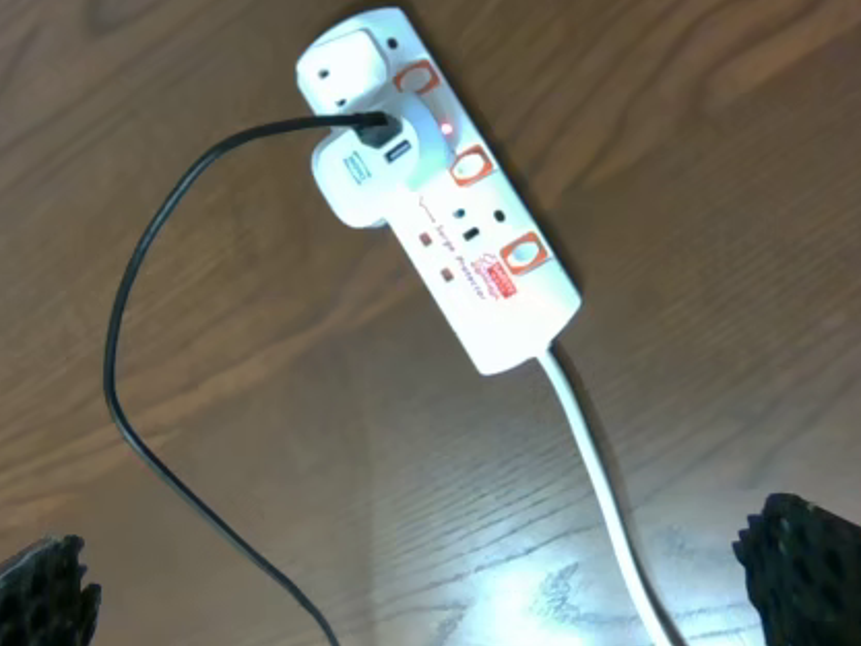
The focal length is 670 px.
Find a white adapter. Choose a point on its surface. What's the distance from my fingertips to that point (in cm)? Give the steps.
Where the fingertips would meet: pixel (388, 575), depth ≈ 9.5 cm
White adapter: pixel (411, 178), depth ≈ 33.2 cm
Ahead = object depth - fingertip depth = 33.2 - 9.5 = 23.7 cm
Right of the fingertips ≈ 1.1 cm
Down from the fingertips ≈ -10.9 cm
Distance = √(ahead² + right² + down²) = √(23.7² + 1.1² + (-10.9)²) = 26.1 cm
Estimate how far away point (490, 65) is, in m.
0.37
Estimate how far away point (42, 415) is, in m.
0.48
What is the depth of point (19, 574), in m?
0.08
